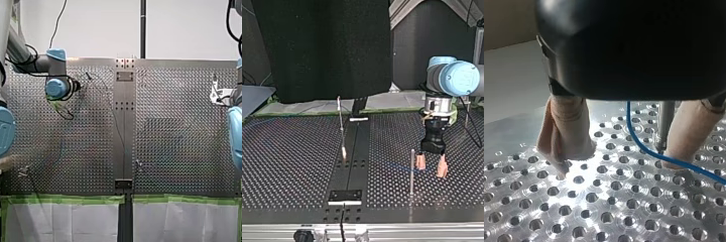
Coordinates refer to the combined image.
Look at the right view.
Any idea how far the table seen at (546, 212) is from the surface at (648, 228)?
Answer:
6.7 centimeters
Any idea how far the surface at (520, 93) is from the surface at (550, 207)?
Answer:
166.3 centimeters
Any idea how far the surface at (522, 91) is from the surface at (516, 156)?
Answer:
162.1 centimeters
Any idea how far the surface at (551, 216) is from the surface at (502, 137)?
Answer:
10.2 centimeters
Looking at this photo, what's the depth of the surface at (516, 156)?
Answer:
24.9 centimeters
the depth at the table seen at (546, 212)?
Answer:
20.1 centimeters
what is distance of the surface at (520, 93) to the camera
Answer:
179.1 centimeters
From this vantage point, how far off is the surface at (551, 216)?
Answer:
19.8 centimeters
